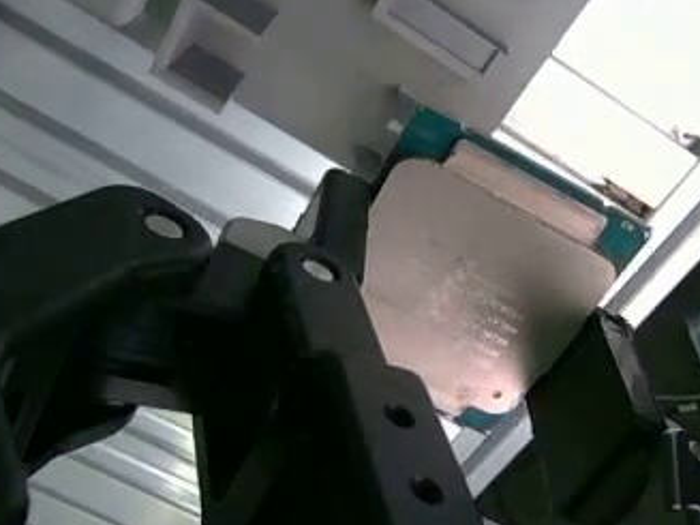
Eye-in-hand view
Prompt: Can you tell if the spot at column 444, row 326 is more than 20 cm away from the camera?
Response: no

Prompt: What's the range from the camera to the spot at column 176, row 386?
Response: 10.5 cm

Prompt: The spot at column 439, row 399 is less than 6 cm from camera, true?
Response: no

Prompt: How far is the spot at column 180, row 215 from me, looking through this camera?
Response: 10.9 cm

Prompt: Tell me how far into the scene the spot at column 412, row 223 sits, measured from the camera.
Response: 13.8 cm

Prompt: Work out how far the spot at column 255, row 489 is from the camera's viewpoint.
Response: 9.2 cm

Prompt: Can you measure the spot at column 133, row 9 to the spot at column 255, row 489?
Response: 18.6 cm

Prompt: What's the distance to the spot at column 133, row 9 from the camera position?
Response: 24.5 cm

